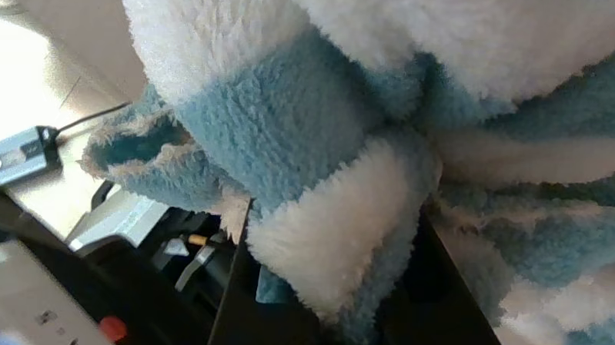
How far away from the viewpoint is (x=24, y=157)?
1.385 meters

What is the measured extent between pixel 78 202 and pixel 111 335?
1.122 metres

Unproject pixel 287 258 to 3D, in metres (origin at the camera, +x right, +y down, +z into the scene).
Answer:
(-0.003, 0.014, 0.082)

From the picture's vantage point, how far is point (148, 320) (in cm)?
40.0

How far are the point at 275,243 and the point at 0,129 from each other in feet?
5.024

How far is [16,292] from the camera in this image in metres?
0.325

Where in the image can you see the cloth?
[381, 54]

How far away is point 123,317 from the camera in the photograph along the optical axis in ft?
1.240

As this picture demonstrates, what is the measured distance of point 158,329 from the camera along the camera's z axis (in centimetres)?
40.0

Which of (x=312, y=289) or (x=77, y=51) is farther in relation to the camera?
(x=77, y=51)

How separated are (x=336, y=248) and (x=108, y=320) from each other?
334 mm

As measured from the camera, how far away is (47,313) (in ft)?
1.079

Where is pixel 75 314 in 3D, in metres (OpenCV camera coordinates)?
(-0.164, 0.101, 0.343)

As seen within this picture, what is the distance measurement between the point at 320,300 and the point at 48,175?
151.1 cm

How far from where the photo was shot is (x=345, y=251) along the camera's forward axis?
0.080m

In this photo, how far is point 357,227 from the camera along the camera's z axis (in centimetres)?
8.1

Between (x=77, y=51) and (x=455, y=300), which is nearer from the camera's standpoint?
(x=455, y=300)
